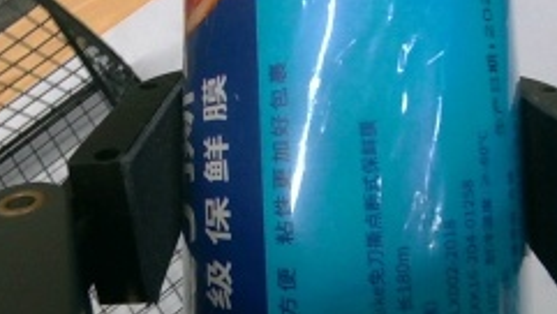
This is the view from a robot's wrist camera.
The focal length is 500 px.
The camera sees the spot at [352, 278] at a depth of 7.5 cm.
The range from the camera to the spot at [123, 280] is 8.4 cm.
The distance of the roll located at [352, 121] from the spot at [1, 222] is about 5.1 cm.
